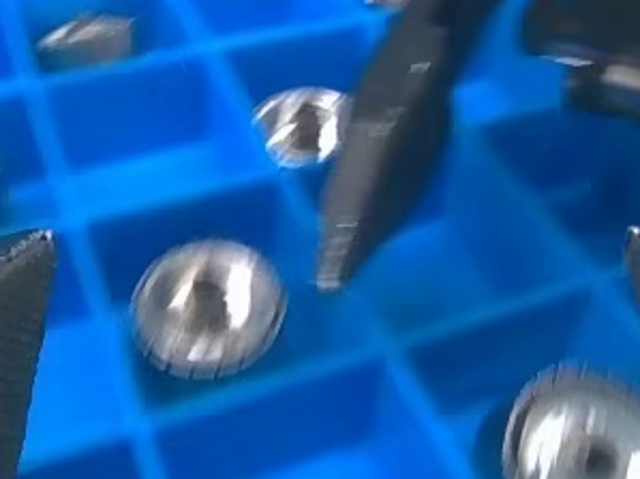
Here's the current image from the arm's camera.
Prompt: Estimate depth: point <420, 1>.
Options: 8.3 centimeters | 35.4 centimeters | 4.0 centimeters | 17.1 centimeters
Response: 17.1 centimeters

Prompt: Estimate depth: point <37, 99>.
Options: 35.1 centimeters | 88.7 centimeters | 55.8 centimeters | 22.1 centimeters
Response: 22.1 centimeters

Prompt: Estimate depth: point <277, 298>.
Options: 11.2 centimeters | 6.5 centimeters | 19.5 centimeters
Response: 19.5 centimeters

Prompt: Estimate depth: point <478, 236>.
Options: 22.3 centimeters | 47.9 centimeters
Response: 22.3 centimeters

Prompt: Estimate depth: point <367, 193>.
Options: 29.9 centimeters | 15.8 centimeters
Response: 15.8 centimeters

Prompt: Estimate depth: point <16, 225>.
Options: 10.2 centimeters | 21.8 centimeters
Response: 21.8 centimeters

